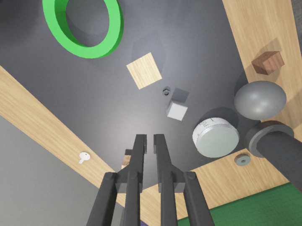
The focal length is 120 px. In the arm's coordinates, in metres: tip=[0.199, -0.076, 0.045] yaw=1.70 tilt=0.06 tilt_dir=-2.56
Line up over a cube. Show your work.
Cube: at (176, 109)
Going straight down, the gripper lands at: (151, 95)
Error right in the image ≈ 0.046 m
Error up in the image ≈ -0.018 m
Image right, in the arm's axes = (cos(yaw), sin(yaw)) = (cos(1.70), sin(1.70)) = (-0.129, 0.992)
Image up, in the arm's axes = (-sin(yaw), cos(yaw)) = (-0.992, -0.129)
Move = error right × image right + error up × image up = 0.046 × (-0.129, 0.992) + (-0.018) × (-0.992, -0.129) = (0.012, 0.048) m
Target = tip + move = (0.199, -0.076) + (0.012, 0.048) = (0.211, -0.028) m
Length of the move = √(0.012² + 0.048²) = 0.049 m
Lined up before the move (within 0.02 m)? 0.049 ≥ 0.02, so no
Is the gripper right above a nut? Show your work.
Nut: at (167, 94)
Going straight down, the gripper lands at: (151, 95)
Error right in the image ≈ 0.030 m
Error up in the image ≈ 0.002 m
Image right, in the arm's axes = (cos(yaw), sin(yaw)) = (cos(1.70), sin(1.70)) = (-0.129, 0.992)
Image up, in the arm's axes = (-sin(yaw), cos(yaw)) = (-0.992, -0.129)
Move = error right × image right + error up × image up = 0.030 × (-0.129, 0.992) + 0.002 × (-0.992, -0.129) = (-0.006, 0.030) m
Target = tip + move = (0.199, -0.076) + (-0.006, 0.030) = (0.193, -0.046) m
Length of the move = √((-0.006)² + 0.030²) = 0.031 m
Lined up (within 0.02 m)? 0.031 ≥ 0.02, so no
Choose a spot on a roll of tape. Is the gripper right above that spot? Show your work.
Roll of tape: at (70, 42)
Going straight down, the gripper lands at: (151, 95)
Error right in the image ≈ -0.122 m
Error up in the image ≈ 0.090 m
Image right, in the arm's axes = (cos(yaw), sin(yaw)) = (cos(1.70), sin(1.70)) = (-0.129, 0.992)
Image up, in the arm's axes = (-sin(yaw), cos(yaw)) = (-0.992, -0.129)
Move = error right × image right + error up × image up = -0.122 × (-0.129, 0.992) + 0.090 × (-0.992, -0.129) = (-0.074, -0.133) m
Target = tip + move = (0.199, -0.076) + (-0.074, -0.133) = (0.125, -0.209) m
Length of the move = √((-0.074)² + (-0.133)²) = 0.152 m
Lined up (within 0.02 m)? 0.152 ≥ 0.02, so no
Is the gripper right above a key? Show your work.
Key: at (84, 156)
Going straight down, the gripper lands at: (151, 95)
Error right in the image ≈ -0.170 m
Error up in the image ≈ -0.160 m
Image right, in the arm's axes = (cos(yaw), sin(yaw)) = (cos(1.70), sin(1.70)) = (-0.129, 0.992)
Image up, in the arm's axes = (-sin(yaw), cos(yaw)) = (-0.992, -0.129)
Move = error right × image right + error up × image up = -0.170 × (-0.129, 0.992) + (-0.160) × (-0.992, -0.129) = (0.181, -0.148) m
Target = tip + move = (0.199, -0.076) + (0.181, -0.148) = (0.380, -0.224) m
Length of the move = √(0.181² + (-0.148)²) = 0.234 m
Lined up (within 0.02 m)? 0.234 ≥ 0.02, so no
